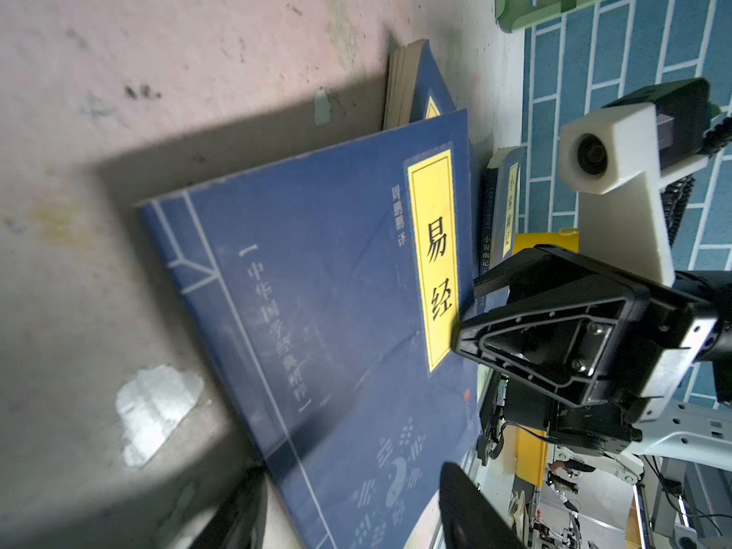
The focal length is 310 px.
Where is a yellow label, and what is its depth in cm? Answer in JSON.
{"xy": [429, 174], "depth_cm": 13.4}
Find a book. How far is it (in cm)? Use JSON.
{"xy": [316, 250], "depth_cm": 9.1}
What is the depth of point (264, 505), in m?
0.088
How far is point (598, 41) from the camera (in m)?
0.475
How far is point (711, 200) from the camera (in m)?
0.476
